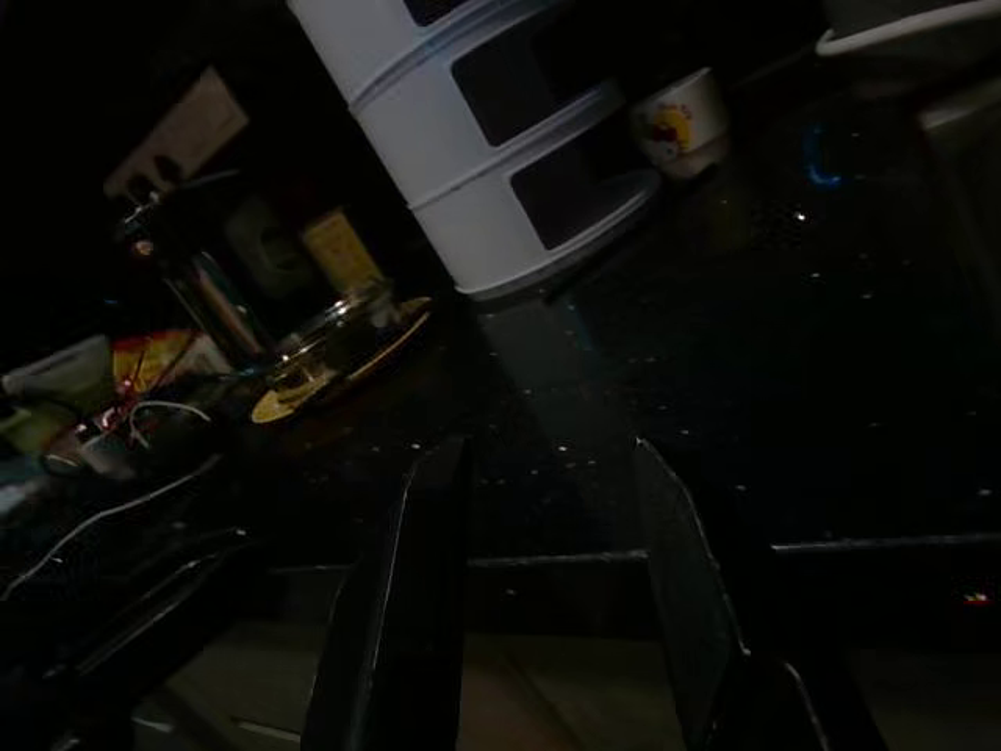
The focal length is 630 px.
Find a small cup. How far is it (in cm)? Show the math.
Position in the image: (679, 124)
Opposite edges: (665, 88), (705, 166)
Size in pixels = √((705 - 665)² + (166 - 88)²) = 88 px
Actual size ≈ 8.3 cm
Distance from the camera = focal length × actual size / size in pixels = 630 × 8.3 / 88 = 59.4 cm
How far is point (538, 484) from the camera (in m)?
0.28
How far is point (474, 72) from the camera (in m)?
0.54
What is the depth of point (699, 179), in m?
0.59
